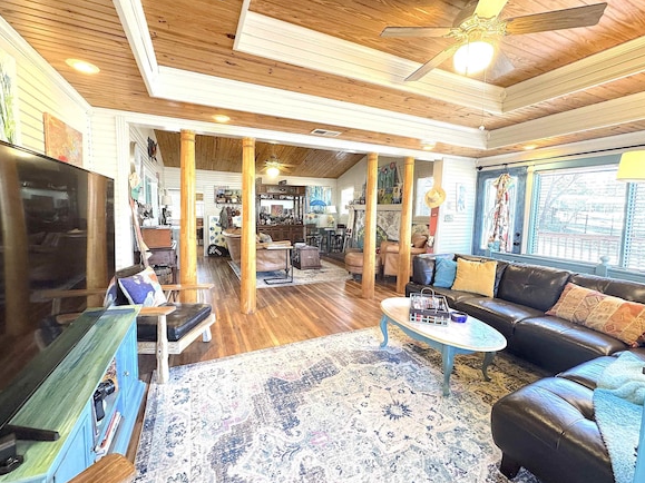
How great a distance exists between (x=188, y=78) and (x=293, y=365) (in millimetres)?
2831

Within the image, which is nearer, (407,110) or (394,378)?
(394,378)

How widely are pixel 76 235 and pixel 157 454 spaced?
4.37ft

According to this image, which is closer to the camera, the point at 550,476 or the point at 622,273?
the point at 550,476

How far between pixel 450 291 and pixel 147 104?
4.05m

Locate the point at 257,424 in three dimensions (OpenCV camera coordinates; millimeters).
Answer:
(-435, 1224, 1952)

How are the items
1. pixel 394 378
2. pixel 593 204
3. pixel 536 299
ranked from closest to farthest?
pixel 394 378, pixel 536 299, pixel 593 204

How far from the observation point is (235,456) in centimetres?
171

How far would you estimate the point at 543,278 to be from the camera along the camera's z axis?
10.7 ft

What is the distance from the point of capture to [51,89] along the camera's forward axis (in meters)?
2.14

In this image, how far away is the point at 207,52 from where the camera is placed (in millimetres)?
2278

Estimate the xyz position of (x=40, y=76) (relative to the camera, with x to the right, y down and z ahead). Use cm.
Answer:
(-198, -116, 197)

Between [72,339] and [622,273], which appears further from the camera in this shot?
[622,273]

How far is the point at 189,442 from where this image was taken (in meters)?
1.80

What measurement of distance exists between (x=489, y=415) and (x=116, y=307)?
2.81 meters

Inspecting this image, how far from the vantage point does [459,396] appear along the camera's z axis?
2.29m

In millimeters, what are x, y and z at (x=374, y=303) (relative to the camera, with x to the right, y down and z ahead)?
(831, 981, 4639)

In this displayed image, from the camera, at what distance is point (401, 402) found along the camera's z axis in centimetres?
220

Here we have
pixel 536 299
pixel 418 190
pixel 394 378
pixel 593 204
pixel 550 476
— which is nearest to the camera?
pixel 550 476

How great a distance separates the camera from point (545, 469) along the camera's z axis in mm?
1418

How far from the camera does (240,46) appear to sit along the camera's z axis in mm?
2099

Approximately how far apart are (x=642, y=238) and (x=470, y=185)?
2434 millimetres

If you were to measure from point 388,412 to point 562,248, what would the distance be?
397 centimetres
